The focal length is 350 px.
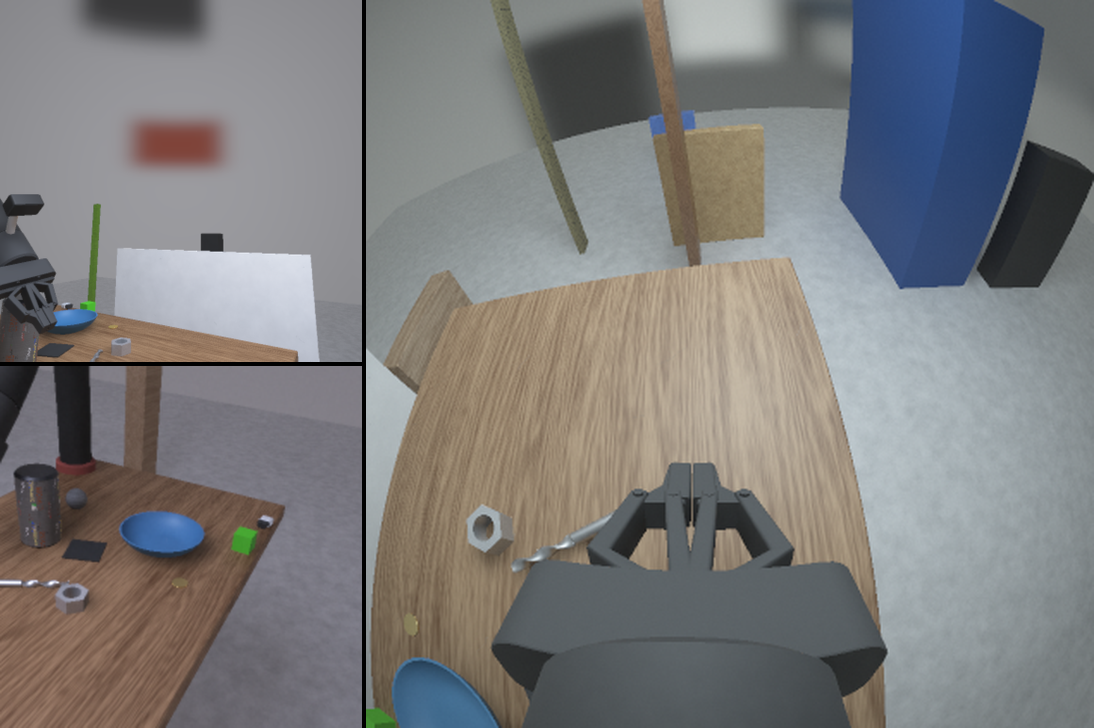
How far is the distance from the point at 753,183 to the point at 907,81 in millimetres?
846

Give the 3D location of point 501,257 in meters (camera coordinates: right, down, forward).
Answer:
(-1.455, -0.686, 1.814)

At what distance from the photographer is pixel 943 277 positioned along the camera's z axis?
1.43 m

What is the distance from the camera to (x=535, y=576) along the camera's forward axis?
76 millimetres

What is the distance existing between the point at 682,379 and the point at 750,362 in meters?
0.07

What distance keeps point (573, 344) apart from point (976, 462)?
1.28 m

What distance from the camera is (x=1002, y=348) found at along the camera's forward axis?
1.26 m

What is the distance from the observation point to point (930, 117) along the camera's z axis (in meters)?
0.90

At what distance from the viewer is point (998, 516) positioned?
34.24 inches

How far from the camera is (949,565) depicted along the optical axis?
81.1cm

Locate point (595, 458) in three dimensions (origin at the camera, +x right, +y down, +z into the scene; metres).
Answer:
(-0.116, 0.084, 0.281)

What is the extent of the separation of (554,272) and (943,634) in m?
2.27

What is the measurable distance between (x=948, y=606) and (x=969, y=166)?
1.49 m

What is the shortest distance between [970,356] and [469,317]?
163.6cm

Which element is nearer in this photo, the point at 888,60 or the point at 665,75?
the point at 665,75

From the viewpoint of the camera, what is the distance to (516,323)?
0.38 meters

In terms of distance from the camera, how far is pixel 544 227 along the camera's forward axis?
1960mm

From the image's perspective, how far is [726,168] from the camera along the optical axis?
1.38m

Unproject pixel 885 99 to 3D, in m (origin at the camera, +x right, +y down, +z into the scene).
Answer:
(0.722, -1.150, 1.122)
